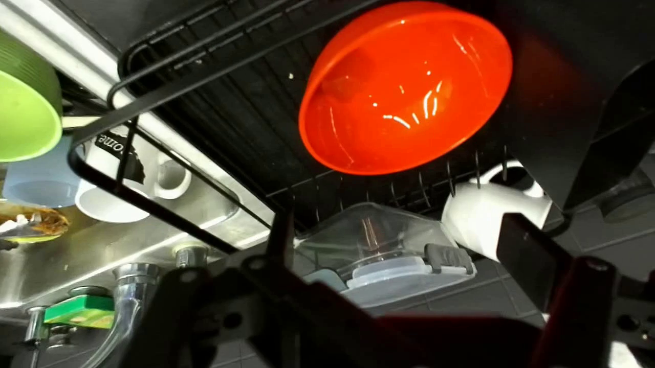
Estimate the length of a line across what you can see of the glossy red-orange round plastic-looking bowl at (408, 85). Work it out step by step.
Physical size ≈ 13.1 cm
Opposite edges: (301, 135), (502, 35)
Size in pixels = √((502 − 301)² + (135 − 35)²) = 225 px
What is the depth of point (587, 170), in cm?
26.7
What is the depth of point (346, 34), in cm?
20.6
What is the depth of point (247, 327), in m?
0.11
